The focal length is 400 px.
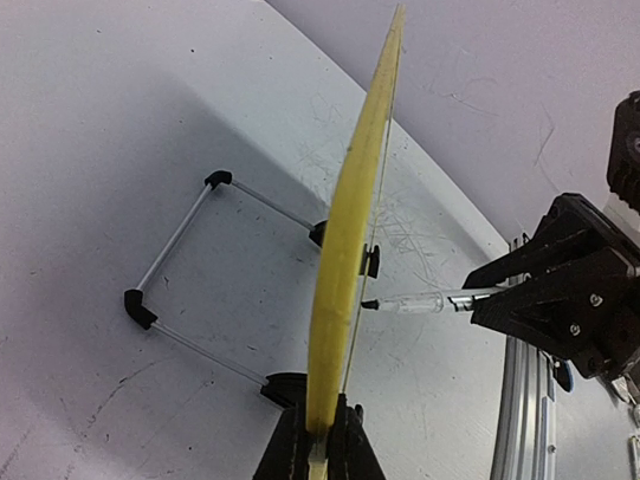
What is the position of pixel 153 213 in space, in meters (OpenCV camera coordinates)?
(-0.119, -0.018, 0.271)

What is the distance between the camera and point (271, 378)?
9.88 inches

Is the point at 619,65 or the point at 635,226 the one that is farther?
the point at 619,65

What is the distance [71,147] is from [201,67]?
0.219 metres

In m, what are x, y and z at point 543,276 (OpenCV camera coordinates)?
(0.102, 0.018, 0.165)

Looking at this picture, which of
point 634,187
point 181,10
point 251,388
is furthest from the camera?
point 181,10

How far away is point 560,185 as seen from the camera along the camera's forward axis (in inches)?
26.41

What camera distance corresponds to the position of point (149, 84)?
1.146ft

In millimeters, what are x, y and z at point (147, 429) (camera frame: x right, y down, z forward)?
(-92, 102, 186)

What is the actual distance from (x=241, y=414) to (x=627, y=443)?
81.0 centimetres

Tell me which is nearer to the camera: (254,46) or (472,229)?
(254,46)

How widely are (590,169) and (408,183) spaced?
15.23 inches

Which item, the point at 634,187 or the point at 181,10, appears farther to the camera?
the point at 181,10

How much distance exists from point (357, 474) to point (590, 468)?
24.03 inches

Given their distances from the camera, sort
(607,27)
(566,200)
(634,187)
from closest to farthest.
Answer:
(634,187)
(566,200)
(607,27)

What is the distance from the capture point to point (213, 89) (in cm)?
41.1

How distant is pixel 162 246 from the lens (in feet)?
0.857

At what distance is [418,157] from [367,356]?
0.446m

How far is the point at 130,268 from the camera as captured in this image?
236mm

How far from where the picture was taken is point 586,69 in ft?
1.868

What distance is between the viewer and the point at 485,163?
2.354 feet

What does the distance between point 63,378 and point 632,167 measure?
300mm

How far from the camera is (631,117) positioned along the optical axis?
0.448ft
